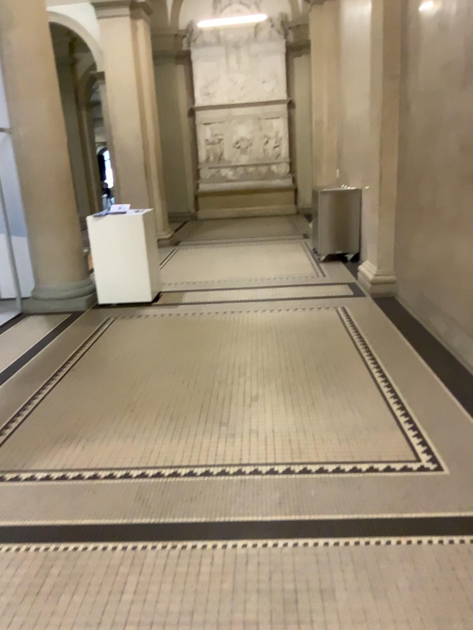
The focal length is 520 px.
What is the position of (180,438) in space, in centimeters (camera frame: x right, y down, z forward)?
(-31, 72, 290)

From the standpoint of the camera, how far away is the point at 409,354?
12.8 ft

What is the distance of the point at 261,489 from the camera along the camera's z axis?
7.86ft

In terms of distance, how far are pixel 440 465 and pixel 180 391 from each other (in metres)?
1.70

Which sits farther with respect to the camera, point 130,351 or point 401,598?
point 130,351

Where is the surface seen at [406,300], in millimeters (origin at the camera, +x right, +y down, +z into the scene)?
(1624, -74, 4957)

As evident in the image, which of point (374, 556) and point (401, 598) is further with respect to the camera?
point (374, 556)

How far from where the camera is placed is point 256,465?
259 cm

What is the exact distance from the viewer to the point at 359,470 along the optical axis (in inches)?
98.7

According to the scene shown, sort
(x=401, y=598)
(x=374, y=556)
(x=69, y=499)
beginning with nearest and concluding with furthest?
(x=401, y=598) → (x=374, y=556) → (x=69, y=499)

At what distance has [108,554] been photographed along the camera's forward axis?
2066mm

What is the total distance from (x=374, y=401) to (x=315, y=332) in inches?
52.5

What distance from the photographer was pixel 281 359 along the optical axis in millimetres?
3957

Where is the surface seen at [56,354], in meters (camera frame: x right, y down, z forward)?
(-1.49, 0.39, 4.36)

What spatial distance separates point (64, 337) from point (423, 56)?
12.7 feet

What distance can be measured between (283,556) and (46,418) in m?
1.85

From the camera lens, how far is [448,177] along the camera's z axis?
3.81 m

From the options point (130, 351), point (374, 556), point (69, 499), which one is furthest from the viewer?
point (130, 351)

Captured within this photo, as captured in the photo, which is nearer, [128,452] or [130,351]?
[128,452]

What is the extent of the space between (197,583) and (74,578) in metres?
0.47

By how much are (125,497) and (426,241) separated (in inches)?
125

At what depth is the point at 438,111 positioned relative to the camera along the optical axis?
3926 mm

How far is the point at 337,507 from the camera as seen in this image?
2.25 meters
